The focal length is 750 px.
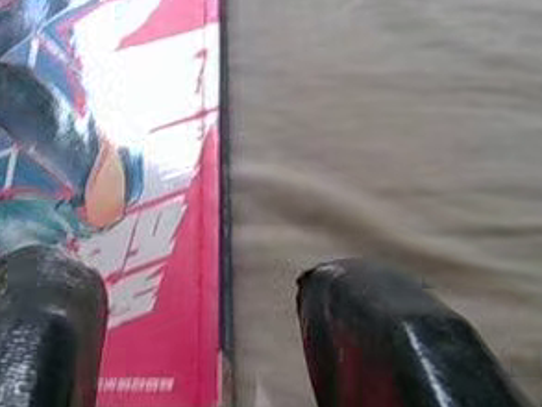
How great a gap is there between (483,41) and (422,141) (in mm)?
63

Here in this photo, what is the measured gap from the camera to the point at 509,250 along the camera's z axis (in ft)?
0.82

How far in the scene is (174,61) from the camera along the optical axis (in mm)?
284

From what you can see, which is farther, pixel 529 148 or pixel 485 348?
pixel 529 148

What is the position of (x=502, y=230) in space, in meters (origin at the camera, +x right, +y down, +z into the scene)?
(0.075, 0.009, 0.255)

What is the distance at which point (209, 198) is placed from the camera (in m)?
0.24

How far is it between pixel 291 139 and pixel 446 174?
0.06m

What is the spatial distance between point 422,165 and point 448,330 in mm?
200

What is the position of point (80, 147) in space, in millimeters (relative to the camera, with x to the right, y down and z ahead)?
(-69, -20, 260)

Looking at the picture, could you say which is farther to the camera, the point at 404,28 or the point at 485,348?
the point at 404,28

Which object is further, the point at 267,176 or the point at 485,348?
the point at 267,176

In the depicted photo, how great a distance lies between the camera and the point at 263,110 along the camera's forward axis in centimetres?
28.5

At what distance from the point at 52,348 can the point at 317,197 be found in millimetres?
198

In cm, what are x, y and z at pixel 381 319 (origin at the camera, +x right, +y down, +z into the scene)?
(1.1, 1.2, 7.8)

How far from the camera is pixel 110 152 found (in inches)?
10.19

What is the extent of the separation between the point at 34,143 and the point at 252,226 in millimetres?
85

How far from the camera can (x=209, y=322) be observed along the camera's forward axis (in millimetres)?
217

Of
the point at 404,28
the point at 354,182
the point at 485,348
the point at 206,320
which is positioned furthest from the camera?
the point at 404,28

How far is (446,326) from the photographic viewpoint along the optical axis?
0.08 metres

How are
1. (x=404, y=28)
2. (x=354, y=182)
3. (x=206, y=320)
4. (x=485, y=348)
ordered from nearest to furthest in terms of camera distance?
(x=485, y=348) → (x=206, y=320) → (x=354, y=182) → (x=404, y=28)

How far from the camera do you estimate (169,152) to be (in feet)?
0.85

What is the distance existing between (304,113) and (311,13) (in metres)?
0.06

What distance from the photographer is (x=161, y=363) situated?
208 millimetres
